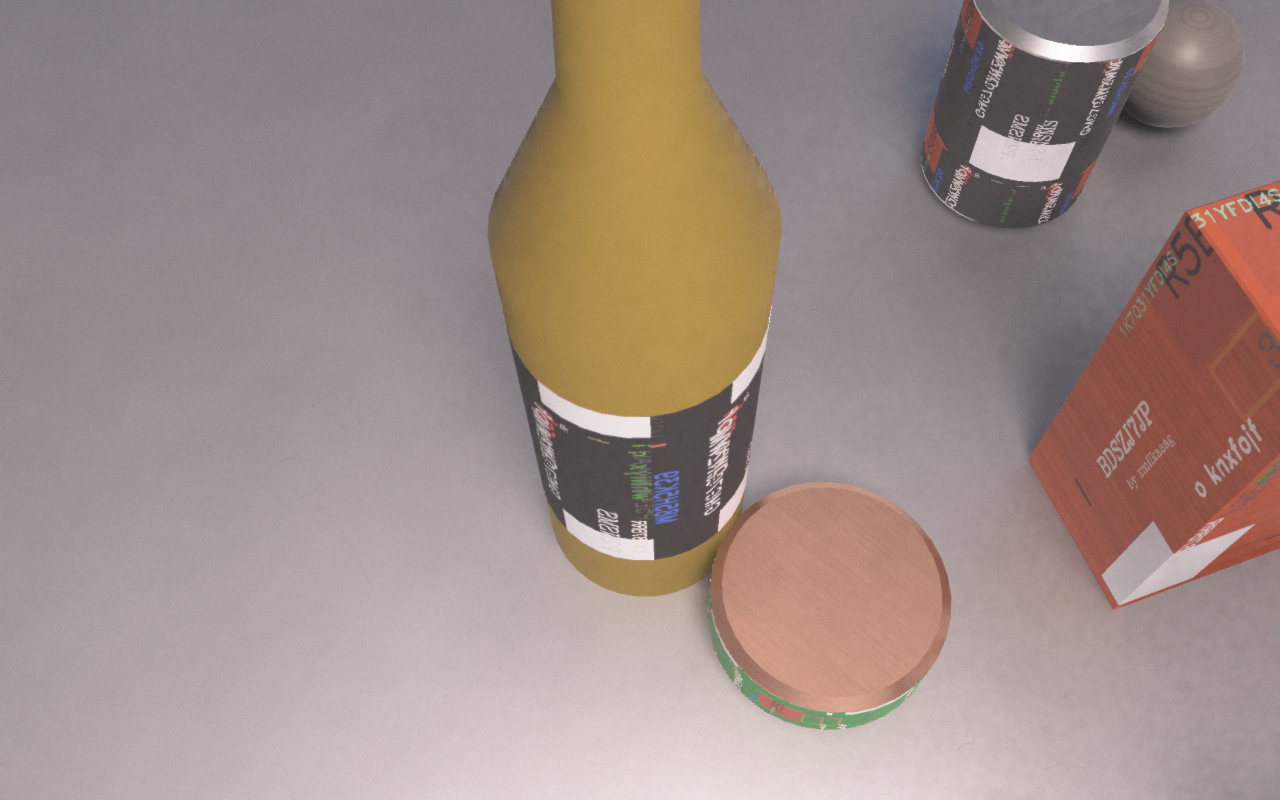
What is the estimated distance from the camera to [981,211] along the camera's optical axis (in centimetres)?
51.8

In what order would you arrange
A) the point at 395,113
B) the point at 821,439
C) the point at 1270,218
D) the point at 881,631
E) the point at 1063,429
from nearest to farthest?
the point at 1270,218
the point at 881,631
the point at 1063,429
the point at 821,439
the point at 395,113

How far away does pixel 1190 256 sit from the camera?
33.4cm

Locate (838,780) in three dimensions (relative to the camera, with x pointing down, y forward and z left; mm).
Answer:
(135, 418, -70)

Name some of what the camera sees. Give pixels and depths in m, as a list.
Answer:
- ball (1188, 66): 0.509 m

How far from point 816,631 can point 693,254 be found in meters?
0.182

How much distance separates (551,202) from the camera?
270 mm

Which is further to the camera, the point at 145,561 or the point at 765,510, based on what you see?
the point at 145,561

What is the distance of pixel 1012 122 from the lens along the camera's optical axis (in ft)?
1.536

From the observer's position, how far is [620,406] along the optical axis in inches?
12.36

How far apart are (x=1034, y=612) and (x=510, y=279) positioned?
26.1 cm

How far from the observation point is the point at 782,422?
0.485 meters

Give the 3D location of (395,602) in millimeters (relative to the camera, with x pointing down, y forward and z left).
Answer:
(78, 452, 94)

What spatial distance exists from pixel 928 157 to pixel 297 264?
0.939ft

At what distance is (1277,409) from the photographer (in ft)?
1.046

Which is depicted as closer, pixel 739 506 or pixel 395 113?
pixel 739 506

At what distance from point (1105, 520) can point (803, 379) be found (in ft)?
0.430

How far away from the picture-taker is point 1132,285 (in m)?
0.513
